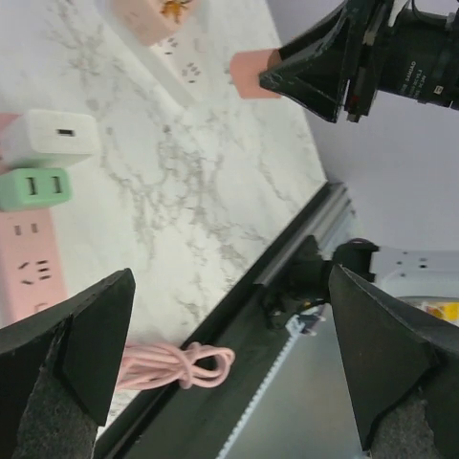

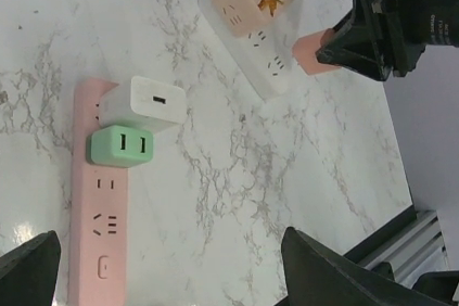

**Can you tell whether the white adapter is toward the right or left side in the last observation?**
left

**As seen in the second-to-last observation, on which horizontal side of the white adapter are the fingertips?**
right

